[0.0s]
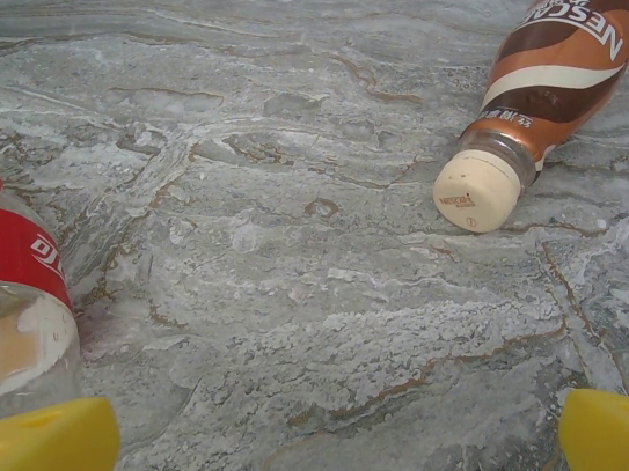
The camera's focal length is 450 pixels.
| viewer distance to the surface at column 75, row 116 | 25.2cm |
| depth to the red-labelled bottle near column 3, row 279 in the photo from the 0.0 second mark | 12.7cm |
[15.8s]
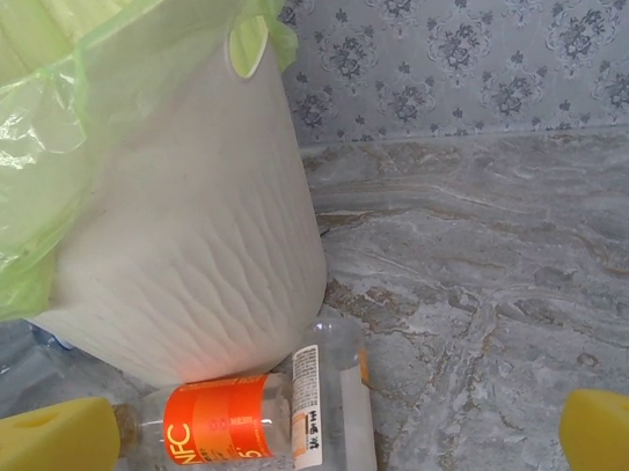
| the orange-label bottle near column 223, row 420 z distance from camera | 31.2cm |
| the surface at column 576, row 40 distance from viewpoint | 43.6cm |
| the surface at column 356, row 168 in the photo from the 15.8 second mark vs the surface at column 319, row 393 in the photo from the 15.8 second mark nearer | the surface at column 319, row 393 in the photo from the 15.8 second mark |
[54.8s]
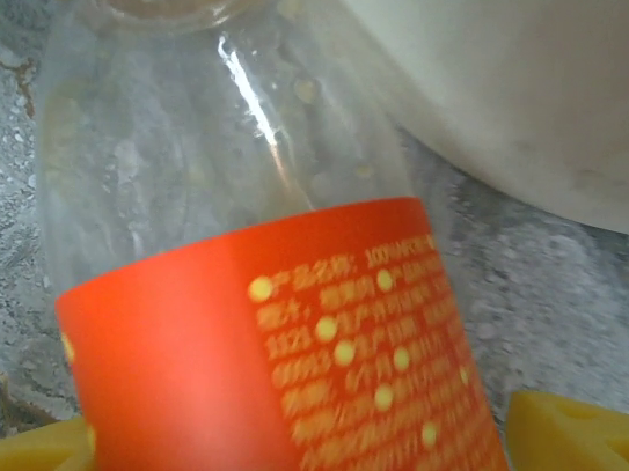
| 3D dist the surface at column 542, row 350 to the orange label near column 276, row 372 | 7.4cm |
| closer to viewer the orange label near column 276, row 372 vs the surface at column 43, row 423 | the orange label near column 276, row 372 |
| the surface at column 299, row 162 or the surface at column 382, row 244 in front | the surface at column 382, row 244 |
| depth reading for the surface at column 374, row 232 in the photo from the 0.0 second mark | 19.4cm |
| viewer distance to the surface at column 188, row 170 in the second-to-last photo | 21.2cm |
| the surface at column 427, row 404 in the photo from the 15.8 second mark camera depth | 34.5cm |
